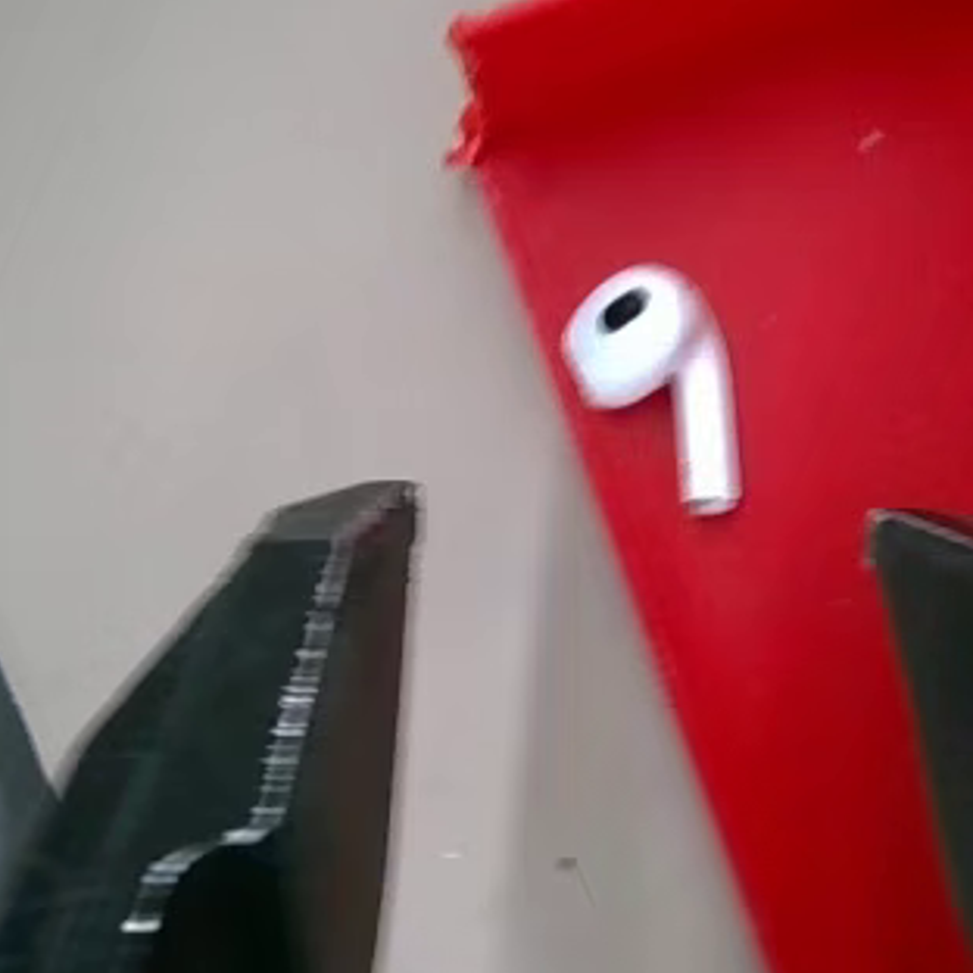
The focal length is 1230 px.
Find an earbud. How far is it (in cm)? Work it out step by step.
Pixel: (643, 335)
Endpoints: (609, 279), (724, 510)
Span in pixels = sqrt((724 - 609)^2 + (510 - 279)^2) = 258 px
True span: about 3.2 cm
Distance from the camera = focal length * true span / span in pixels = 1230 * 3.2 / 258 = 15.3 cm
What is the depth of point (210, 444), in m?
0.155
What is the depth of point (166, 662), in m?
0.071
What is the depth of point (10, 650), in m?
0.154
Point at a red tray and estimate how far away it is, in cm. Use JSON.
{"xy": [884, 107], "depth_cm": 15.6}
